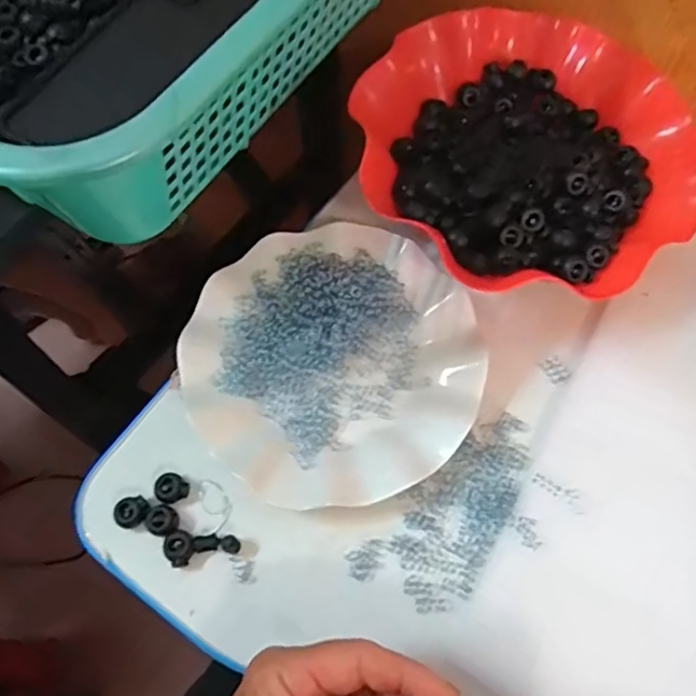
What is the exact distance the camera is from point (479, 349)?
0.394 meters

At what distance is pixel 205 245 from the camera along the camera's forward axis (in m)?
0.617

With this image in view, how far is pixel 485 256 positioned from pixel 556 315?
82 millimetres

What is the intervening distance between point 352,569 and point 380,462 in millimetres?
62

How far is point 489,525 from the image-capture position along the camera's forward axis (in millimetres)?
367

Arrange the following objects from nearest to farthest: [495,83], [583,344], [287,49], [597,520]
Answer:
[287,49]
[597,520]
[583,344]
[495,83]

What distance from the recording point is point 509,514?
0.368m

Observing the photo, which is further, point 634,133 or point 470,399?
point 634,133

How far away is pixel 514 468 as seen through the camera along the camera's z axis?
38.2 centimetres

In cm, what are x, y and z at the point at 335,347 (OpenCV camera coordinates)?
(-0.8, 0.0, 40.3)

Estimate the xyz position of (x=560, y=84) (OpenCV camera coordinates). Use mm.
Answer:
(155, -191, 461)

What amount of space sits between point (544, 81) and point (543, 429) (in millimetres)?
252

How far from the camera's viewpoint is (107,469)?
1.269 feet

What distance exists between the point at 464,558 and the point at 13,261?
39.5 cm

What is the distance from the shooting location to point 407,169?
0.427 m

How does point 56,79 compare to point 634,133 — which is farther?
point 634,133

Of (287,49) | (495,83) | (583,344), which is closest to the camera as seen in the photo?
(287,49)

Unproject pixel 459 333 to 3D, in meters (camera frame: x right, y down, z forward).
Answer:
(0.071, -0.009, 0.403)

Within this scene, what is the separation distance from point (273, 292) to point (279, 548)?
0.162 meters

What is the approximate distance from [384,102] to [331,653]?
354 mm

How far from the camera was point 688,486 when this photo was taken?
0.375 metres

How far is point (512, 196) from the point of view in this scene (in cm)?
39.7

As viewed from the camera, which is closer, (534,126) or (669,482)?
(669,482)
